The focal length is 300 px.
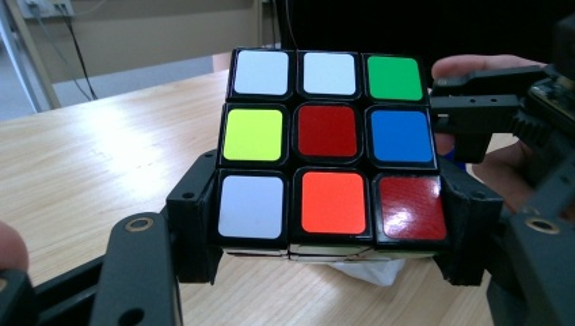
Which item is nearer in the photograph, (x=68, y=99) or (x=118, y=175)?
(x=118, y=175)

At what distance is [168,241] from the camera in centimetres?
6.5

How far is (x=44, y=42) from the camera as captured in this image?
118.4cm

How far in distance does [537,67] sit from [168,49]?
1.65 m

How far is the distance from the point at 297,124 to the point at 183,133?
0.992 feet

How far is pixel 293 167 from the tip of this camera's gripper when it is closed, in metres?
0.03

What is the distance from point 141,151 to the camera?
1.058 ft

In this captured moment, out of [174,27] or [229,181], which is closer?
[229,181]

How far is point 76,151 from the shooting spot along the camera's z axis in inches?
12.48

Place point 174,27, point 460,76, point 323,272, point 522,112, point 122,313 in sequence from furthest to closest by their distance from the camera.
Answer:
point 174,27 → point 323,272 → point 460,76 → point 522,112 → point 122,313

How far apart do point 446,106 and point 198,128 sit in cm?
28.6

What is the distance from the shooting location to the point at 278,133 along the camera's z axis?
0.08 metres

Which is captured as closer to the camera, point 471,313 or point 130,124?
point 471,313

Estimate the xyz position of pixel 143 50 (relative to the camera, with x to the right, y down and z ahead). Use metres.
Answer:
(-0.709, -0.550, 1.439)

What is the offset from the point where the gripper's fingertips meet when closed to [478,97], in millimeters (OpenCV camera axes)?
(97, -44, 49)

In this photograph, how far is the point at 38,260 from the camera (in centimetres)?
20.7

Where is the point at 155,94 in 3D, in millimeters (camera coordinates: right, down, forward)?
(-201, -104, 447)

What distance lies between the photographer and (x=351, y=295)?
0.642 feet

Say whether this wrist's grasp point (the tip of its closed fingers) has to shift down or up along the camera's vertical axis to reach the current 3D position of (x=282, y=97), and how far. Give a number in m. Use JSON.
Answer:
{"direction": "up", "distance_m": 0.027}

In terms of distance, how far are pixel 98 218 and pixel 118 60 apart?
4.642 ft

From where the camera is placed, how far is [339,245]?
0.246 feet

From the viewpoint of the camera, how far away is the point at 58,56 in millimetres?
1233

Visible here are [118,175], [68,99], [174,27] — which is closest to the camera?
[118,175]

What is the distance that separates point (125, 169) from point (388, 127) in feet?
0.94

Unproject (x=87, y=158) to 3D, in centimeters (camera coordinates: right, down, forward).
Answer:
(-21.0, -0.5, 30.7)

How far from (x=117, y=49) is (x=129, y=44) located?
0.201 ft

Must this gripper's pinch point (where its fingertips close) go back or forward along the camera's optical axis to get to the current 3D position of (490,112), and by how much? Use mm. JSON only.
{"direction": "forward", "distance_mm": 42}
